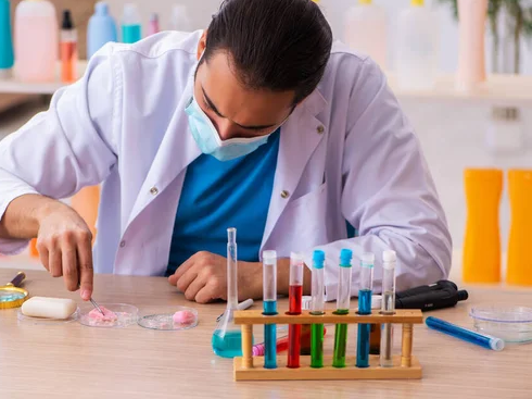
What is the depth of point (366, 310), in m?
2.326
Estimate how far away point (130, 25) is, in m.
3.674
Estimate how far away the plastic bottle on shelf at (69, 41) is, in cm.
370.1
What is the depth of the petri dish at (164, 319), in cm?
253.3
